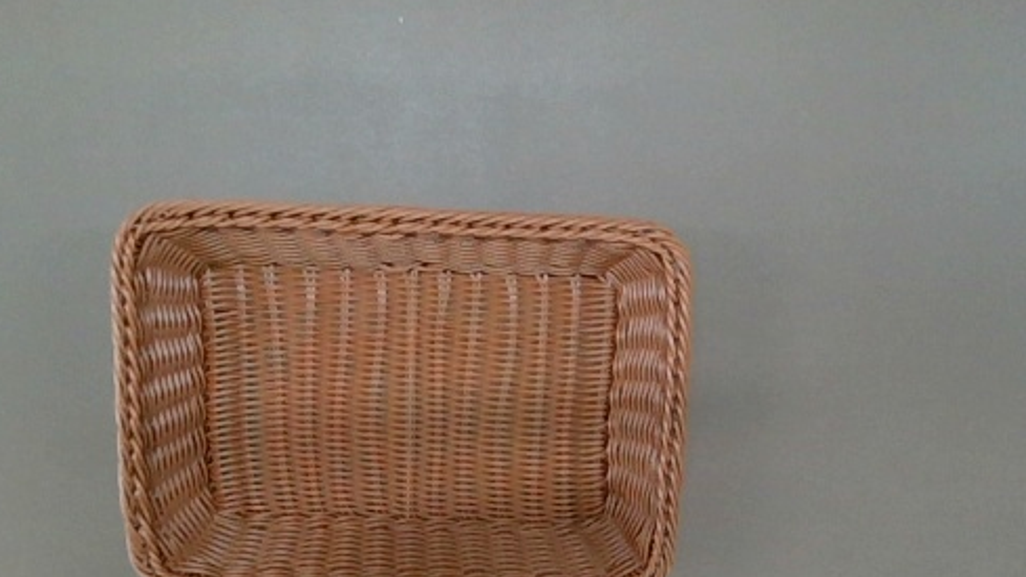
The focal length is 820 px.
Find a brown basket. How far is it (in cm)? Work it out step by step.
Location: (395, 219)
Endpoints: (119, 397), (685, 411)
Size in the image = sqrt((685 - 119)^2 + (411 - 397)^2) = 566 px
Physical size ≈ 34.0 cm
Depth = focal length * physical size / size in the image = 820 * 34.0 / 566 = 49.3 cm
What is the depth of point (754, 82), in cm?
53.1
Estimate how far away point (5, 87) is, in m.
0.51
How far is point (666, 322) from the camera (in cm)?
49.9
